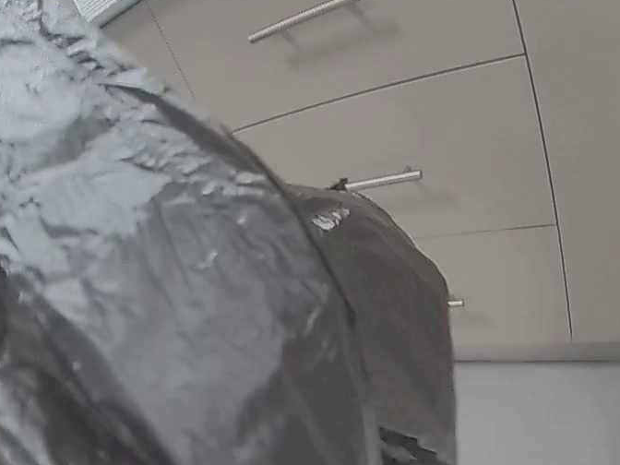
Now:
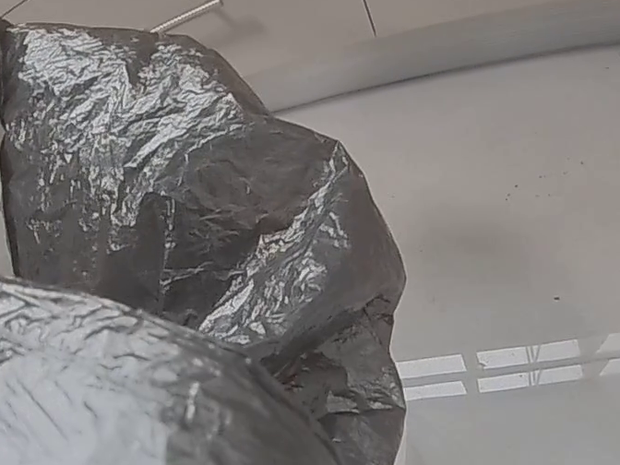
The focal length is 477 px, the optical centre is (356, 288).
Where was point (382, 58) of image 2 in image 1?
[570, 343]
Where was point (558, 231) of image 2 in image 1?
out of view
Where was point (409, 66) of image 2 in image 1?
[590, 352]
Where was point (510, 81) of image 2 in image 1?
out of view
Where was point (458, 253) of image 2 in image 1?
out of view
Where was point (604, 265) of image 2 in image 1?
out of view
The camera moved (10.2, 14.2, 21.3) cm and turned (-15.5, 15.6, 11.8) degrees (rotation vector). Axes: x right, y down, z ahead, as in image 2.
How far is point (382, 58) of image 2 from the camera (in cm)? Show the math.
Same point in image 1: (570, 343)
Lens distortion: too large to triangulate
Depth ≈ 63.1 cm
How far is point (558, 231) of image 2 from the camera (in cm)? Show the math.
Same point in image 1: out of view, so can't triangulate
Depth ≈ 46.7 cm
